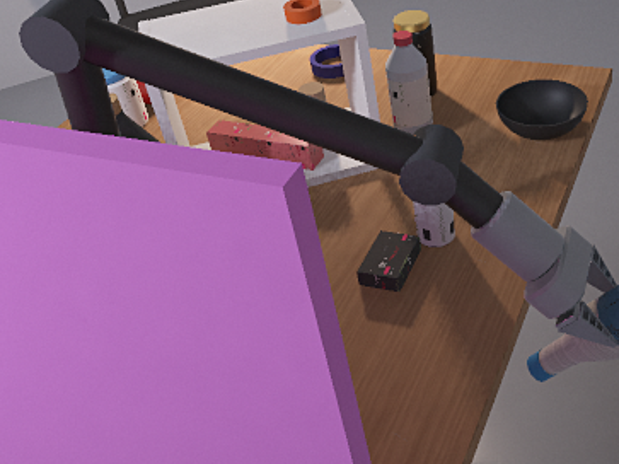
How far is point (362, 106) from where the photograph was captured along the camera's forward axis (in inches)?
49.15

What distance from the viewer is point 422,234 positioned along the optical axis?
1.087m

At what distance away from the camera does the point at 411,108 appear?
129.3 centimetres

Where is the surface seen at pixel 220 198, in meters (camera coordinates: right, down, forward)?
(-0.044, -0.017, 0.405)

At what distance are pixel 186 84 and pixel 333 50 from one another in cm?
93.1

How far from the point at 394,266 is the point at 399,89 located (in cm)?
36.3

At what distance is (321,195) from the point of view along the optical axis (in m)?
1.238

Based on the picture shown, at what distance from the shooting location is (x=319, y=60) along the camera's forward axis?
1576 mm

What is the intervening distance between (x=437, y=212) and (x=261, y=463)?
0.552 meters

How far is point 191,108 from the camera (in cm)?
152.5

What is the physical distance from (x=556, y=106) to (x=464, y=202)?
0.664 m

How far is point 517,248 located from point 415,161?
12.4 centimetres

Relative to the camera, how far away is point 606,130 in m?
2.556

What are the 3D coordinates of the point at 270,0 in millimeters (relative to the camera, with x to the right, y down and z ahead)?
(-60, -355, 1228)

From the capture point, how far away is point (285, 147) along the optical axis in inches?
49.64

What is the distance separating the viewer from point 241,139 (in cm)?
129.5

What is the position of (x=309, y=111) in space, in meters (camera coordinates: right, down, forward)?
(0.000, -0.104, 0.693)
